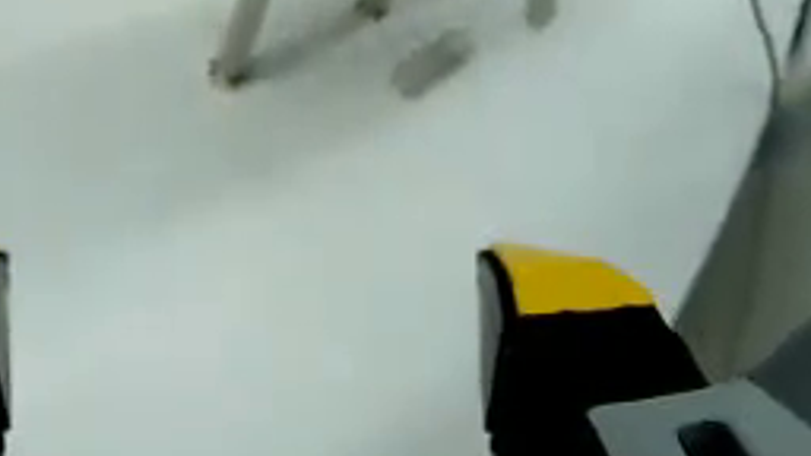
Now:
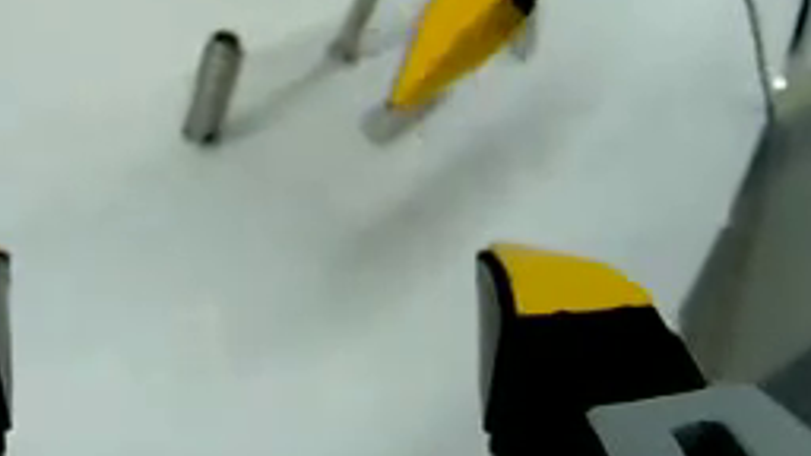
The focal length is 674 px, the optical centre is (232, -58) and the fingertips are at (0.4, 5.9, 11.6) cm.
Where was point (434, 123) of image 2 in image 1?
[446, 90]
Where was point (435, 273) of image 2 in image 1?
[438, 239]
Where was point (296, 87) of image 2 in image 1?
[315, 41]
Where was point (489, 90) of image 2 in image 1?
[502, 61]
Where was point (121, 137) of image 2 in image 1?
[130, 86]
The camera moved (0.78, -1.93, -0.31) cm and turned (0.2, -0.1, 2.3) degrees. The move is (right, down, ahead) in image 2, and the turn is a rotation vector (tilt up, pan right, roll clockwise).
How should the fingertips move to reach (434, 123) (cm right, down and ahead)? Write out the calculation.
Same point in image 1: (446, 90)
Lens distortion: too large to triangulate
Estimated depth ≈ 31.3 cm
Right of the camera ≈ 9.9 cm
Down from the camera ≈ 8.9 cm
Offset = (right, down, depth) − fingertips = (9.9, 8.9, 31.3) − (0.4, 5.9, 11.6) = (9.5, 3.0, 19.7) cm
Between the fingers? no
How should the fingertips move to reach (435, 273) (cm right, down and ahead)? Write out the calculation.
Same point in image 1: (438, 239)
Lens distortion: too large to triangulate
Estimated depth ≈ 24.3 cm
Right of the camera ≈ 8.3 cm
Down from the camera ≈ 13.6 cm
Offset = (right, down, depth) − fingertips = (8.3, 13.6, 24.3) − (0.4, 5.9, 11.6) = (7.9, 7.7, 12.7) cm
Between the fingers? no
